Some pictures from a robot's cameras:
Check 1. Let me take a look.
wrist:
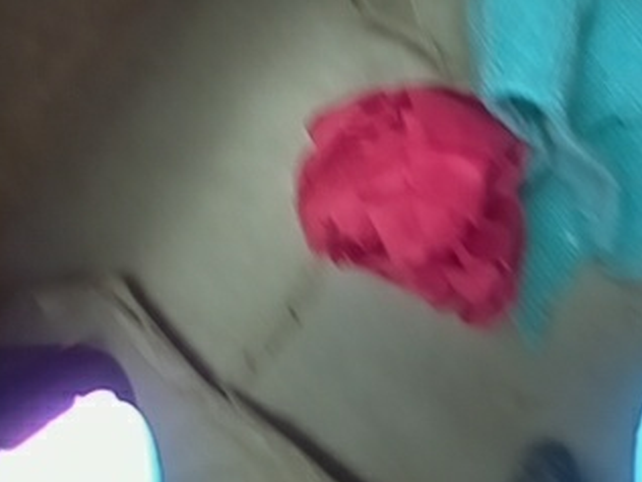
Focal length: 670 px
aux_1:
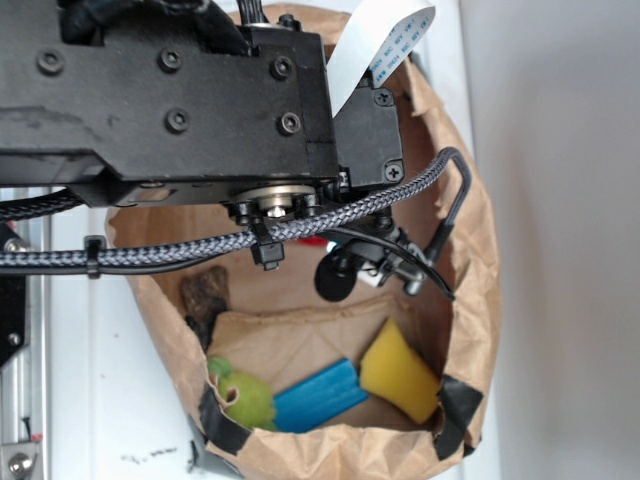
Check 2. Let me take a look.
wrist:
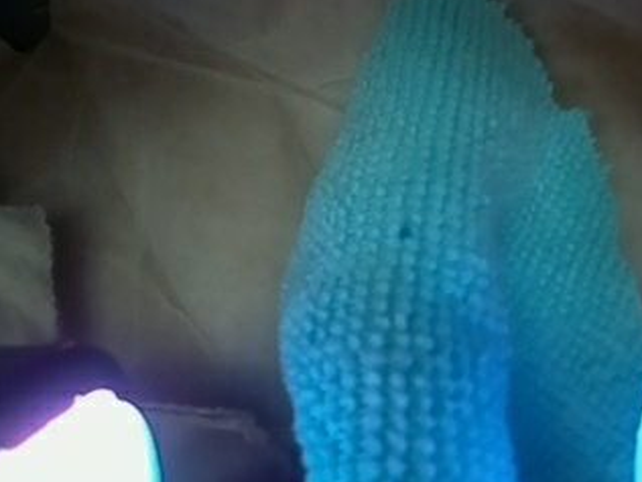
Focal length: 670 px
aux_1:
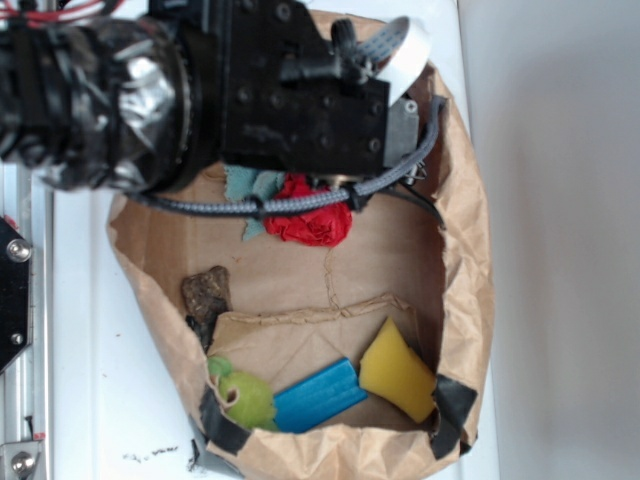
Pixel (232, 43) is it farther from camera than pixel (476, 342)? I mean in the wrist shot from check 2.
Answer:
Yes.
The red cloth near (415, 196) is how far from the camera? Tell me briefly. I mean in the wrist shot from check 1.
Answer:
I'd estimate 5.3 inches.
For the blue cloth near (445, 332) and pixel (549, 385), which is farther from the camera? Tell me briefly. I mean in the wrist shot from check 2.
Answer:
Pixel (549, 385) is the more distant one.
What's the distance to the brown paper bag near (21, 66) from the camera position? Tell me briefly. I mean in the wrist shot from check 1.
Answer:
Maybe 6.5 inches.
